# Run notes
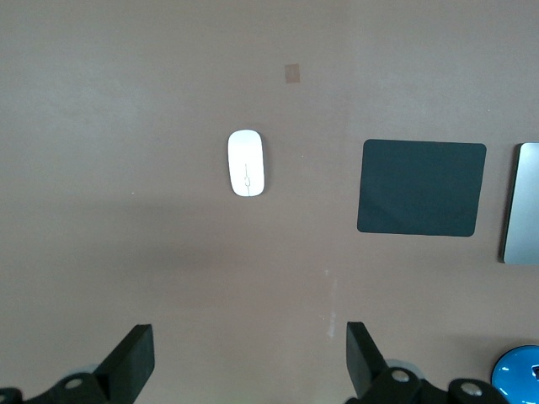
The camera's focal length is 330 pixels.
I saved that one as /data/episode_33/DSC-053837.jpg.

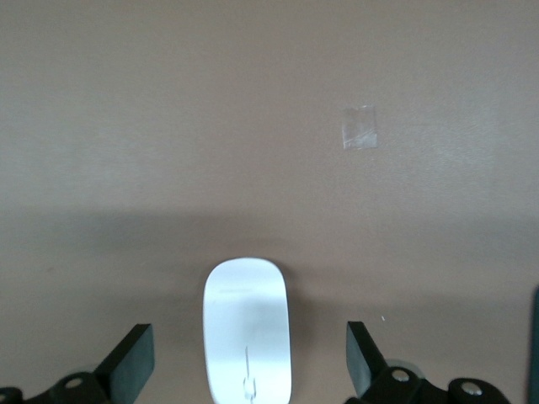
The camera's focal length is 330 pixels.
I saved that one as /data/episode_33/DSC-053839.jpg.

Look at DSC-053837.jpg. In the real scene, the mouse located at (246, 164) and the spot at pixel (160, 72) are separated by 21 cm, point to point.
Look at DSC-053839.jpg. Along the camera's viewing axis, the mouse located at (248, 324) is 22 cm out.
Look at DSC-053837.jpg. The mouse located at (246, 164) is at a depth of 56 cm.
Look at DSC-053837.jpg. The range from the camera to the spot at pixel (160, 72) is 55 cm.
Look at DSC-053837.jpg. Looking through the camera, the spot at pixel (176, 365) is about 65 cm away.
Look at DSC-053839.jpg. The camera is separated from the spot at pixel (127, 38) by 23 cm.
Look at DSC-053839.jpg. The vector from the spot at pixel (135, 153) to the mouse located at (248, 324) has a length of 15 cm.
